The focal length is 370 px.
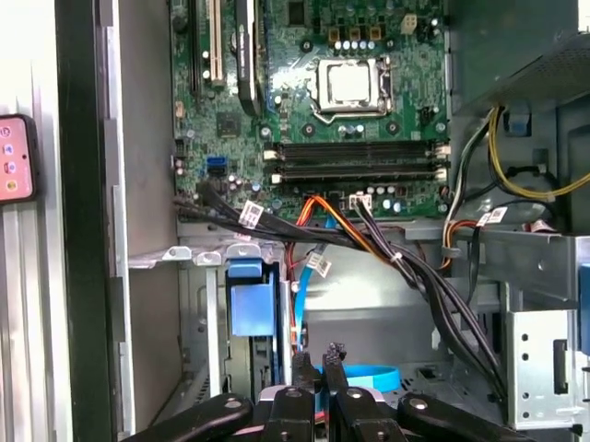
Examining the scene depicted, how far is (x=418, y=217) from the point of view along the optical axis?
33.6 cm

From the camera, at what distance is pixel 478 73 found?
28.7cm

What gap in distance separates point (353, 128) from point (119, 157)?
207mm

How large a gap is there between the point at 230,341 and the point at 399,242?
0.201 m

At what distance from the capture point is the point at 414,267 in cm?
27.2

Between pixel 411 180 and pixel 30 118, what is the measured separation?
0.352 meters

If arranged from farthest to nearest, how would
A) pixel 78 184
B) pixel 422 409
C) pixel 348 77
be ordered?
pixel 348 77 → pixel 78 184 → pixel 422 409

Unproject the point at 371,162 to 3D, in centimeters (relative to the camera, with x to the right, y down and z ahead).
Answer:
(6.7, -5.5, 32.1)

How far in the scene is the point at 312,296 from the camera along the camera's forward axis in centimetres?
34.4

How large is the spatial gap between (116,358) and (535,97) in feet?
1.134

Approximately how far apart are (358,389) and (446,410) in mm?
26

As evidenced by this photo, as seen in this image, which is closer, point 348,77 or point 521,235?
point 521,235

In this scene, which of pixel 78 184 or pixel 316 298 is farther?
pixel 316 298

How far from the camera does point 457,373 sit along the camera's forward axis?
1.074 feet

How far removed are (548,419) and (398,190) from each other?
0.192 metres

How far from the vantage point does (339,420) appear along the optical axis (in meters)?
0.102

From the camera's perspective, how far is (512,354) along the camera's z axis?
185mm

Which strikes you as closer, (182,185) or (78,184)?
(78,184)

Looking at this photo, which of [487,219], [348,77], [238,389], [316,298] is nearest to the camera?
[238,389]

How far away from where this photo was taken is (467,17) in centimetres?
30.2

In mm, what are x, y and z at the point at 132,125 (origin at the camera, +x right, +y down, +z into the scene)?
(-107, -66, 239)

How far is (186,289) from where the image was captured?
1.114ft

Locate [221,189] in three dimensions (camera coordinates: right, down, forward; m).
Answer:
(-0.060, -0.030, 0.300)
